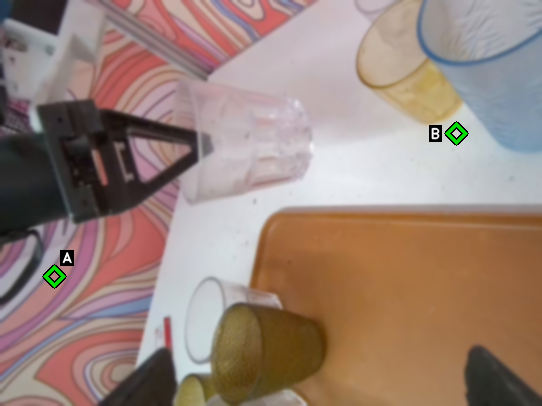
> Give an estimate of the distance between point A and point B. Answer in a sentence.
A straight line from point A to point B would be 732 mm long.
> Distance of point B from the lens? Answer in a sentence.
From the look of it, point B is 273 mm from the camera.
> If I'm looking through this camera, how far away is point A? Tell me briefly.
The depth of point A is 661 mm.
